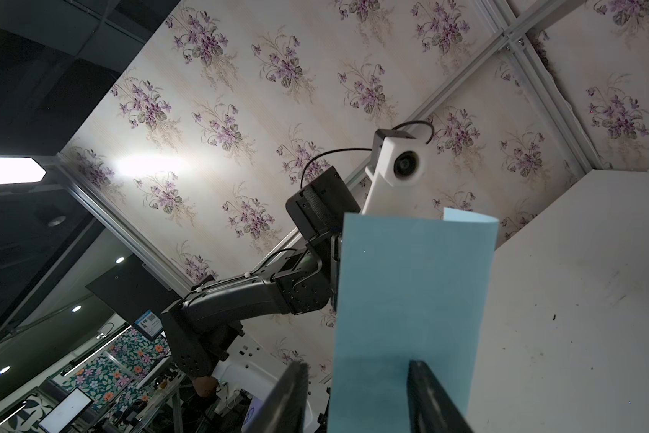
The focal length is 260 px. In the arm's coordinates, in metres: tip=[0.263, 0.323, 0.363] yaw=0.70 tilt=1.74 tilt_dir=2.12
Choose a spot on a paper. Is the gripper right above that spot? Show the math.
Paper: pixel (408, 310)
Where the gripper would land: below the image
Offset right in the image ≈ 0.030 m
Offset up in the image ≈ -0.003 m
Image right, in the arm's axes = (cos(yaw), sin(yaw)) = (cos(0.70), sin(0.70)) = (0.765, 0.644)
Image up, in the arm's axes = (-sin(yaw), cos(yaw)) = (-0.644, 0.765)
Move = offset right × image right + offset up × image up = 0.030 × (0.765, 0.644) + (-0.003) × (-0.644, 0.765) = (0.025, 0.017) m
Goal = tip + move = (0.263, 0.323) + (0.025, 0.017) = (0.288, 0.340) m
Distance to move = √(0.025² + 0.017²) = 0.030 m
Lined up (within 0.02 m)? 0.030 ≥ 0.02, so no
